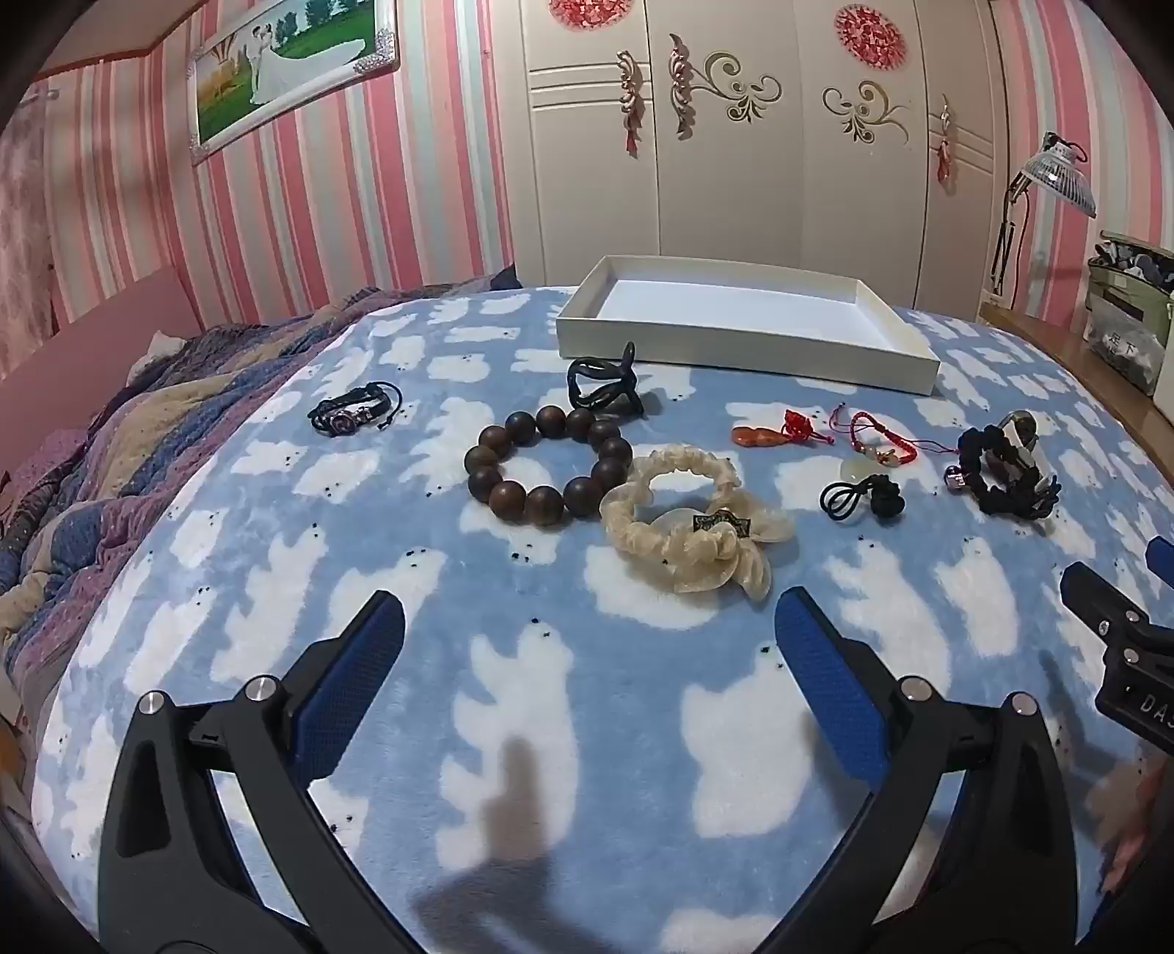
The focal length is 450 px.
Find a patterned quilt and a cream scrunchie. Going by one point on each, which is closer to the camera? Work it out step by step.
Patterned quilt: pixel (585, 759), depth ≈ 13.5 cm
Cream scrunchie: pixel (703, 561), depth ≈ 17.9 cm
Comparison: 13.5 < 17.9
Closer to the camera: patterned quilt
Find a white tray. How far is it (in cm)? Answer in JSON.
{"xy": [743, 316], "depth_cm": 44.1}
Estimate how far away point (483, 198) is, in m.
1.574
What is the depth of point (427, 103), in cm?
130.4
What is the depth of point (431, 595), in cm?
19.4
